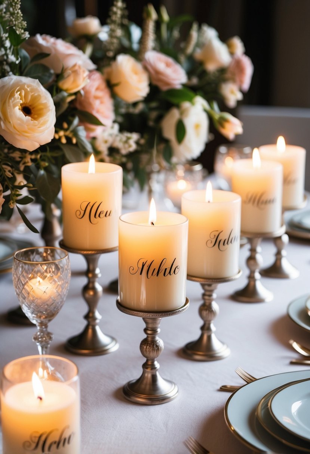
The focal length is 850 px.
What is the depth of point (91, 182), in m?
1.000
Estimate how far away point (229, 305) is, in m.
1.170
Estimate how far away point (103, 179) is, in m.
1.005
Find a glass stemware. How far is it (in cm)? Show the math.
Pixel: (41, 287)
Endpoints: (40, 246), (42, 353)
Size in pixels = sqrt((42 - 40)^2 + (353 - 246)^2) = 107 px
Physical size ≈ 12.2 cm
Distance from the camera = focal length * physical size / size in pixels = 850 * 12.2 / 107 = 96.9 cm
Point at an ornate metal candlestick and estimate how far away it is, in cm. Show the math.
Pixel: (93, 316)
Endpoints: (90, 251), (92, 354)
Size in pixels = sqrt((92 - 90)^2 + (354 - 251)^2) = 103 px
Physical size ≈ 12.7 cm
Distance from the camera = focal length * physical size / size in pixels = 850 * 12.7 / 103 = 104.8 cm
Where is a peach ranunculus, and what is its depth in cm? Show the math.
Pixel: (57, 53)
Endpoints: (25, 41), (95, 67)
Size in pixels = sqrt((95 - 25)^2 + (67 - 41)^2) = 75 px
Physical size ≈ 9.6 cm
Distance from the camera = focal length * physical size / size in pixels = 850 * 9.6 / 75 = 108.8 cm
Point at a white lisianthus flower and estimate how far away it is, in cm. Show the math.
Pixel: (192, 130)
Endpoints: (186, 160), (187, 101)
Size in pixels = sqrt((187 - 186)^2 + (160 - 101)^2) = 59 px
Physical size ≈ 9.8 cm
Distance from the camera = focal length * physical size / size in pixels = 850 * 9.8 / 59 = 141.2 cm
